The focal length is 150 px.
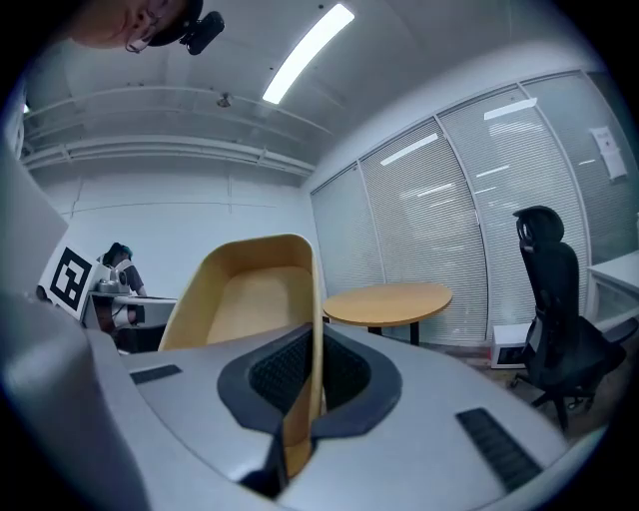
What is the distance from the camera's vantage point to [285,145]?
2.59 m

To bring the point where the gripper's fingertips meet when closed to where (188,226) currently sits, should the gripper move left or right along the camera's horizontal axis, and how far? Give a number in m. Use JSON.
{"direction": "left", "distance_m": 1.768}

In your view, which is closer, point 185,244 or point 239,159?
point 185,244

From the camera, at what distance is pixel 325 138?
7.393 feet

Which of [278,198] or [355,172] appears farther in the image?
[278,198]

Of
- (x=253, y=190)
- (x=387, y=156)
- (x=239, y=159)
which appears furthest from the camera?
(x=253, y=190)

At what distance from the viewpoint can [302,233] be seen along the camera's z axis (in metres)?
2.61

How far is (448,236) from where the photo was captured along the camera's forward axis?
1.18 m

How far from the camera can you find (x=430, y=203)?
1280mm

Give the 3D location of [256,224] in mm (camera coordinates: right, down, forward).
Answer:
(-989, -442, 2216)

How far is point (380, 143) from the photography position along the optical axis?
1551 mm

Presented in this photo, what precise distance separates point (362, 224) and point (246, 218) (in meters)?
1.72

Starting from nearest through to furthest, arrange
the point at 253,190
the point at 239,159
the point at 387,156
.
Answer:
1. the point at 387,156
2. the point at 239,159
3. the point at 253,190

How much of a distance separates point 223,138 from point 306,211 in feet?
6.41

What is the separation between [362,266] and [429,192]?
1.21 metres

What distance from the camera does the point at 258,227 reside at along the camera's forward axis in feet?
7.29

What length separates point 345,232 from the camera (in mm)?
2165

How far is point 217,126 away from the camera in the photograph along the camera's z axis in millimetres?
1809

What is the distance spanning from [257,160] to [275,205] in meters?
0.78

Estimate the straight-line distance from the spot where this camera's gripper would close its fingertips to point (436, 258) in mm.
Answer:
1665

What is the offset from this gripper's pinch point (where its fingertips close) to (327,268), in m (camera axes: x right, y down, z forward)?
(0.143, 0.224, 2.415)

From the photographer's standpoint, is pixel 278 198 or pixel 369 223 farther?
pixel 278 198

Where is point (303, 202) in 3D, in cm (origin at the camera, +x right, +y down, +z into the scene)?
(-32.6, -97.4, 281.4)

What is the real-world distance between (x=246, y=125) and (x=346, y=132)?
1.78m

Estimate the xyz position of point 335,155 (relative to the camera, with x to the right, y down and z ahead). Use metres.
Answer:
(0.255, -1.553, 2.154)

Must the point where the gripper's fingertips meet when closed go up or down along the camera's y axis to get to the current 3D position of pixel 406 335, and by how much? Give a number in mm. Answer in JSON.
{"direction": "down", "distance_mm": 938}

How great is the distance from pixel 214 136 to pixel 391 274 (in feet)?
11.03
